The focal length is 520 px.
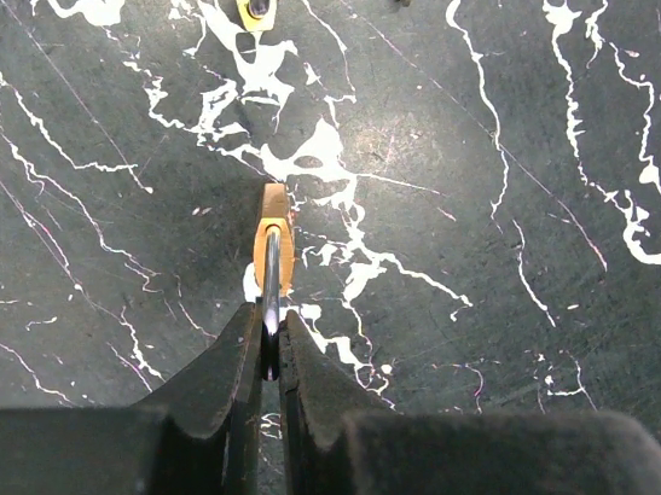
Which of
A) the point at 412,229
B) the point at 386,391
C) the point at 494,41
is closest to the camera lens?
the point at 494,41

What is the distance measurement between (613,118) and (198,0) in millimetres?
147

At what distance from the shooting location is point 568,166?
0.648 feet

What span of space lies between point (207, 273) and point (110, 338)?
4.8cm

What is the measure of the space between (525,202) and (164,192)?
0.13 metres

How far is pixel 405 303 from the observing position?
0.21 meters

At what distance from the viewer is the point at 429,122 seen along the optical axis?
18.3 cm

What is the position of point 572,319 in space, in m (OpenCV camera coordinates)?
(0.099, 0.030, 0.225)

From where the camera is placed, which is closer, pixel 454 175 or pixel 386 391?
pixel 454 175

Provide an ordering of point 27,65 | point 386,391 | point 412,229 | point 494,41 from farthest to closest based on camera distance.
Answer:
point 386,391, point 412,229, point 494,41, point 27,65

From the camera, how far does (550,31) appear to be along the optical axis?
0.18m

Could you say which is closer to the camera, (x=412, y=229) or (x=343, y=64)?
(x=343, y=64)

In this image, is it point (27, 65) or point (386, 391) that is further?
point (386, 391)

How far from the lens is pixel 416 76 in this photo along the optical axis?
6.95 inches

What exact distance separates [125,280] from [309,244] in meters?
0.07

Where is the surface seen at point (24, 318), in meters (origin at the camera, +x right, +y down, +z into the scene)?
(-0.117, 0.027, 0.188)

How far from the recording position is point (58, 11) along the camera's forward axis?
0.15 metres

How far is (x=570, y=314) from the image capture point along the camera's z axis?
22.4 cm

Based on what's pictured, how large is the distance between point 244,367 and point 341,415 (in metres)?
0.03

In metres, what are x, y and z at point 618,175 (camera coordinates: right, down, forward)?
(0.105, -0.026, 0.202)

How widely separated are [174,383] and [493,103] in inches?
5.77

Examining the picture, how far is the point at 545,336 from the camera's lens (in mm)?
227

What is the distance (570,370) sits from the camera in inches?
9.28
